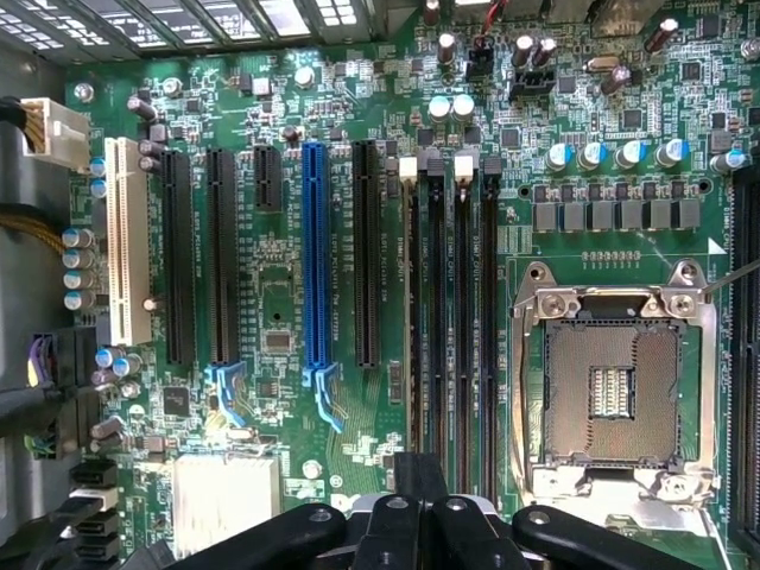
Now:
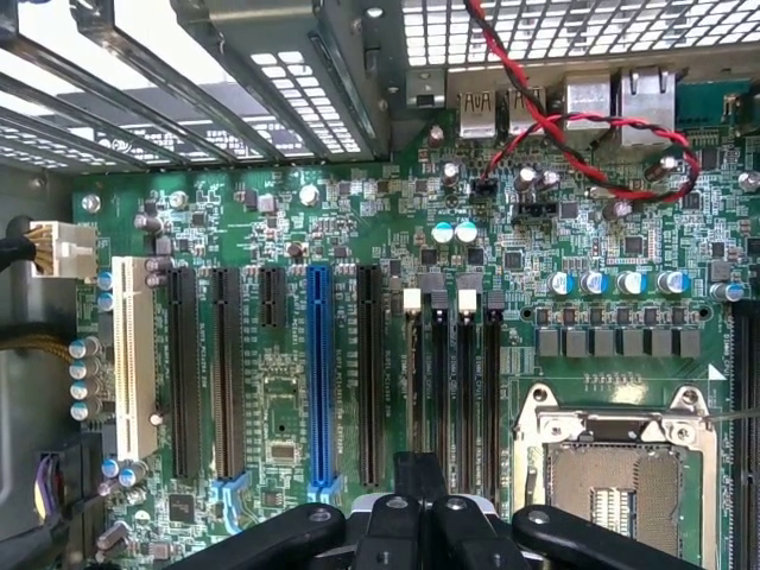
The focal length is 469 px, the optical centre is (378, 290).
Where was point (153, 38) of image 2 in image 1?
out of view
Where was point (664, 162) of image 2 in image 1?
[664, 25]
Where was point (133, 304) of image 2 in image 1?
[126, 185]
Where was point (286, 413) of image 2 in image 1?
[282, 301]
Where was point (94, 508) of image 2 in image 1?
[88, 399]
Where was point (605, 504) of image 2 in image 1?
[603, 383]
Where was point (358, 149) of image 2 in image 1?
[353, 18]
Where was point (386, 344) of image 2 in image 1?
[382, 227]
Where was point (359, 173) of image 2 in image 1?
[354, 54]
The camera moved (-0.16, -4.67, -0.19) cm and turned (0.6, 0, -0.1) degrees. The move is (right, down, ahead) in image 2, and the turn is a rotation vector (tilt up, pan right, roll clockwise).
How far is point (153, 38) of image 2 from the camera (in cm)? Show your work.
Same point in image 1: out of view, so can't triangulate
Depth by eye: about 9.7 cm
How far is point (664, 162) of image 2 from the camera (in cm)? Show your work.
Same point in image 1: (664, 25)
Lens distortion: small
Corrected for the turn = (664, 25) rotated by (-0.6, 0, 0.1) degrees = (663, 32)
Disparity in y = 32 - 162 = -130 px
Pixels from centre = 32 - 290 = -258 px
Depth = (focal length * move down - pixels from centre * move ahead) / disparity = (469 * (-4.67) - (-258) * (-0.19)) / (-130) = (-2190.23 - 49.02) / (-130) = -2239.25 / (-130) = 17.2 cm
